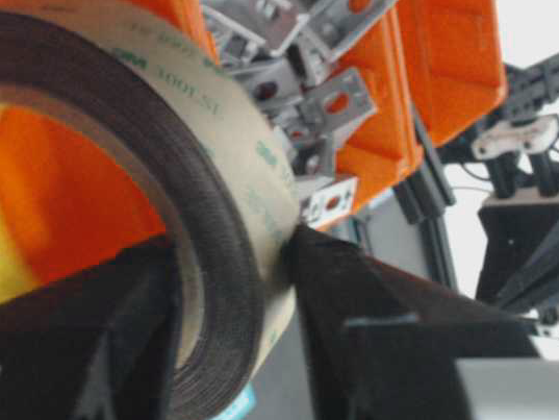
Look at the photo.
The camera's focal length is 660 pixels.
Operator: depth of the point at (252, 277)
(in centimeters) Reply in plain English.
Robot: The point at (252, 277) is at a depth of 14.1 centimeters.
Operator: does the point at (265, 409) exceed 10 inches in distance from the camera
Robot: Yep
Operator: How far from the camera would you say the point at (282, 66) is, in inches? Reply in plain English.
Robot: Looking through the camera, the point at (282, 66) is about 9.8 inches away.
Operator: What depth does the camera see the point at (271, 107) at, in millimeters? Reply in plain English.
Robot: In this image, the depth of the point at (271, 107) is roughly 248 millimeters.
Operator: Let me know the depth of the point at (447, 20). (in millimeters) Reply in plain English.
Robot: Seen from the camera, the point at (447, 20) lies at a depth of 337 millimeters.
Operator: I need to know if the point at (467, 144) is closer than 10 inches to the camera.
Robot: Nope
